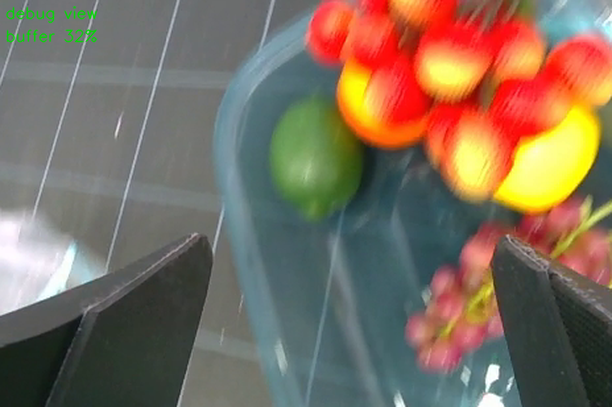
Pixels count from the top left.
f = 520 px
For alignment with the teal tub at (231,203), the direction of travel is left.
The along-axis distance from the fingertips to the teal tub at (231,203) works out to 126 millimeters.
